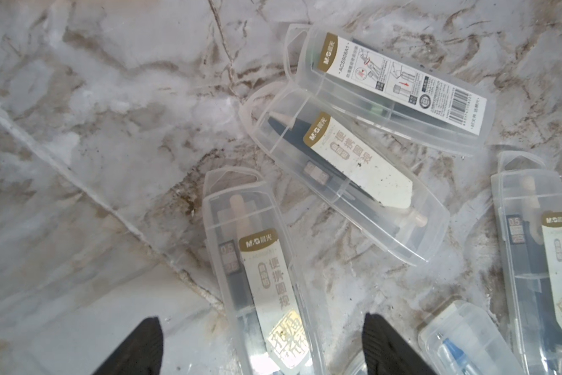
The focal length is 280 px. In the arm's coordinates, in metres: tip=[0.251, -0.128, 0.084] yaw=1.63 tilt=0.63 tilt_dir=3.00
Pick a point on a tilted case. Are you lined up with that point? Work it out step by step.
Tilted case: pixel (342, 169)
Going straight down, the gripper lands at: (248, 281)
Error right in the image ≈ 0.056 m
Error up in the image ≈ 0.061 m
Image right, in the arm's axes = (cos(yaw), sin(yaw)) = (cos(1.63), sin(1.63)) = (-0.059, 0.998)
Image up, in the arm's axes = (-sin(yaw), cos(yaw)) = (-0.998, -0.059)
Move = error right * image right + error up * image up = 0.056 * (-0.059, 0.998) + 0.061 * (-0.998, -0.059) = (-0.064, 0.052) m
New position = tip + move = (0.251, -0.128) + (-0.064, 0.052) = (0.187, -0.076) m
Length of the move = sqrt((-0.064)^2 + 0.052^2) = 0.082 m
Lined up (within 0.02 m)? 0.082 >= 0.02, so no
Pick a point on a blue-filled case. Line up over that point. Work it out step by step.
Blue-filled case: pixel (473, 348)
Going straight down, the gripper lands at: (248, 281)
Error right in the image ≈ 0.144 m
Error up in the image ≈ -0.044 m
Image right, in the arm's axes = (cos(yaw), sin(yaw)) = (cos(1.63), sin(1.63)) = (-0.059, 0.998)
Image up, in the arm's axes = (-sin(yaw), cos(yaw)) = (-0.998, -0.059)
Move = error right * image right + error up * image up = 0.144 * (-0.059, 0.998) + (-0.044) * (-0.998, -0.059) = (0.035, 0.146) m
New position = tip + move = (0.251, -0.128) + (0.035, 0.146) = (0.286, 0.018) m
Length of the move = sqrt(0.035^2 + 0.146^2) = 0.150 m
Already lined up (within 0.02 m)? 0.150 >= 0.02, so no
